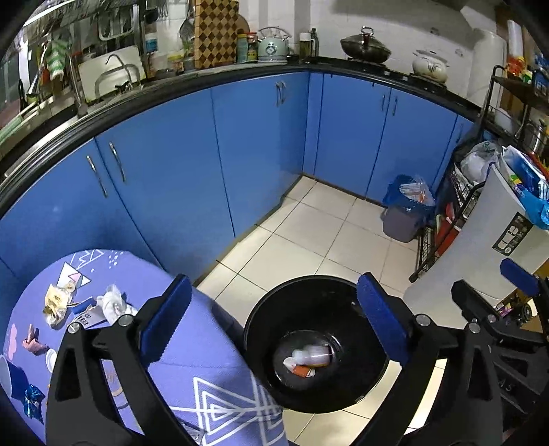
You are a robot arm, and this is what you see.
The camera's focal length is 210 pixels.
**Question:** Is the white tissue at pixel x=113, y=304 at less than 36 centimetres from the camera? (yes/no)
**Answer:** Yes.

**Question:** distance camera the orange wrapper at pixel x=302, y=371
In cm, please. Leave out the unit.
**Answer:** 38.1

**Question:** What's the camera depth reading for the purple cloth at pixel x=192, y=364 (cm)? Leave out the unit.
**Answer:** 17.0

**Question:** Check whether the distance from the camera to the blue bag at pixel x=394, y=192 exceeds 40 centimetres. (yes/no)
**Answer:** Yes.

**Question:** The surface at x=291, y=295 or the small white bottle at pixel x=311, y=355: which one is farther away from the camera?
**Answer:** small white bottle at pixel x=311, y=355

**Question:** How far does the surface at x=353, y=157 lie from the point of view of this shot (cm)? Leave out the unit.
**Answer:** 113.6

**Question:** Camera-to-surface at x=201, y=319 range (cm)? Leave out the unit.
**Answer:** 20.9

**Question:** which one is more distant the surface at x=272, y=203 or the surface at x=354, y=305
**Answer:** surface at x=272, y=203

